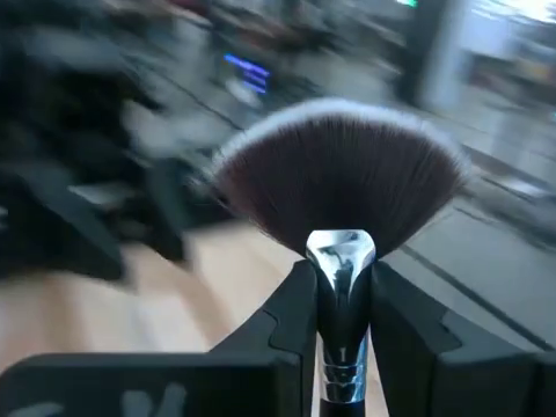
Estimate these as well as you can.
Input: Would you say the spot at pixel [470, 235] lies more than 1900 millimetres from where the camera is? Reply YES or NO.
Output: YES
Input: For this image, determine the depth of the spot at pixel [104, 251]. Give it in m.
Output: ~0.161 metres
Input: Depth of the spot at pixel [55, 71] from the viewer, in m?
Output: ~0.199 metres
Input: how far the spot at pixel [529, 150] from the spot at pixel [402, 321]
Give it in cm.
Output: ~346.9 centimetres
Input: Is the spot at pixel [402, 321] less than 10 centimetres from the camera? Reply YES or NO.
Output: YES
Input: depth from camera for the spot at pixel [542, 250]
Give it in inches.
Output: ~92.8 inches
